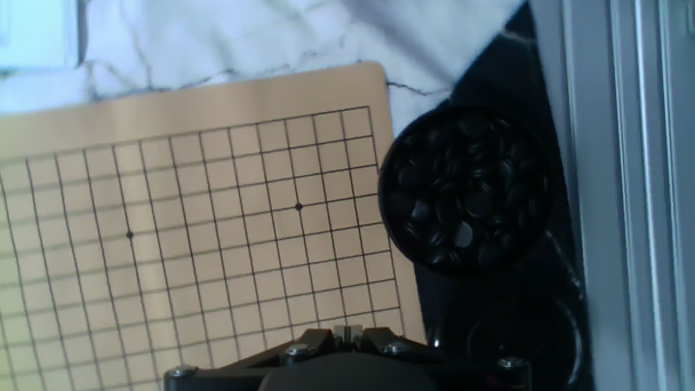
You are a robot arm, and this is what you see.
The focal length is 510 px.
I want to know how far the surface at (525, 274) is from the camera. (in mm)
Close to 418 millimetres.

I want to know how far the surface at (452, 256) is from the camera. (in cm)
Roughly 38.1 centimetres.

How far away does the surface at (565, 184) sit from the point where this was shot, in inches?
Approximately 16.4 inches.

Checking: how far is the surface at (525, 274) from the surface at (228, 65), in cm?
Just about 29.1 centimetres.

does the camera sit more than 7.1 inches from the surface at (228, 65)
Yes

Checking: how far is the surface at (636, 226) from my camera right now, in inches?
Roughly 16.7 inches from the viewpoint.

